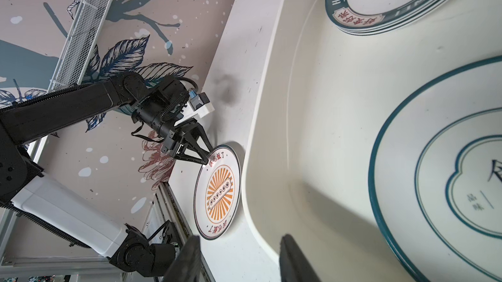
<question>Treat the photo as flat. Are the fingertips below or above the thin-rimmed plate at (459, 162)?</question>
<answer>Below</answer>
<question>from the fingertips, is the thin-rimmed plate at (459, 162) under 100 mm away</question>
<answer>No</answer>
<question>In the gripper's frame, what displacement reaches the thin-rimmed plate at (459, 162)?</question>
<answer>186 mm to the right / 22 mm down / 83 mm forward</answer>
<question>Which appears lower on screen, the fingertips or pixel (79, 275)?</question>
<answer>Pixel (79, 275)</answer>
